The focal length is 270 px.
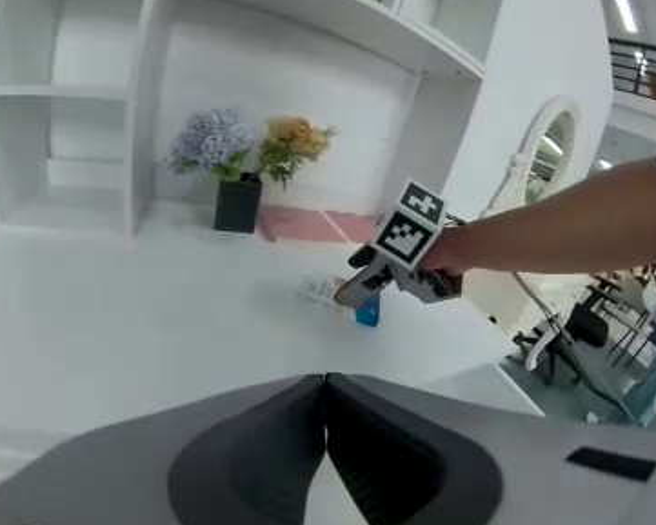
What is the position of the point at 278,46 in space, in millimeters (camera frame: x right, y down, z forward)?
(-118, -526, 550)

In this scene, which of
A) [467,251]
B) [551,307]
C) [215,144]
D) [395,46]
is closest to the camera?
[467,251]

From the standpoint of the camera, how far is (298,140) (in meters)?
0.51

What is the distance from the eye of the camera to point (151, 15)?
0.909 feet

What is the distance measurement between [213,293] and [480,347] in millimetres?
482

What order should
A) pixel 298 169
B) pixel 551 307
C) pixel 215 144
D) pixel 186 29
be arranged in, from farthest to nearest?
1. pixel 551 307
2. pixel 298 169
3. pixel 186 29
4. pixel 215 144

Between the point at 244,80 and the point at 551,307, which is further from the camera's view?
the point at 551,307

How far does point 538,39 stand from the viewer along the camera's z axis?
0.79m

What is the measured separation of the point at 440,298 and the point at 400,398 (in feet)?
1.04

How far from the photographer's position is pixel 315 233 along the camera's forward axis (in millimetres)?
681

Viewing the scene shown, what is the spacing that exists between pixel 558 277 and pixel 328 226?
1171mm

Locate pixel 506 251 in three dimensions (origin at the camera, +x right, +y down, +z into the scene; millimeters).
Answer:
(205, -11, 285)

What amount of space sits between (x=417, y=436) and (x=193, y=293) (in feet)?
1.30

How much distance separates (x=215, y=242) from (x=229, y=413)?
1.652 feet

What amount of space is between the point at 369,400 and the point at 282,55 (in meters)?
0.74

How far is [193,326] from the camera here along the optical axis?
337mm

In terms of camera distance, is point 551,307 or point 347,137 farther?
point 551,307

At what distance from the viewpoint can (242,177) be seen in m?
0.60

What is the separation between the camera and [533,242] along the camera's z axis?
0.26 metres

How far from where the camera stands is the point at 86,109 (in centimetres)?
44.0

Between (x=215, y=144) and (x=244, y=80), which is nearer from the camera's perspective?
(x=215, y=144)

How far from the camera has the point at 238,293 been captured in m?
0.42

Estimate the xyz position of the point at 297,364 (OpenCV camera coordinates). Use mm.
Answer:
(-39, 130, 338)
